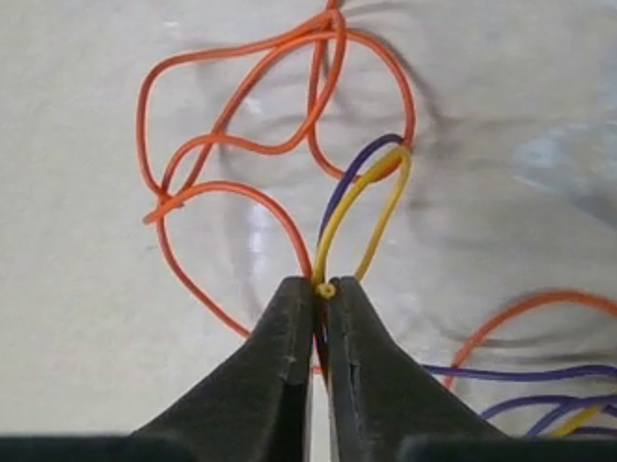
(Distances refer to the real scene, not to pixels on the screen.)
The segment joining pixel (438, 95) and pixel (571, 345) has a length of 6cm.
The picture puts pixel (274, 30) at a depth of 19cm.
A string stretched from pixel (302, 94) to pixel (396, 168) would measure 3cm.
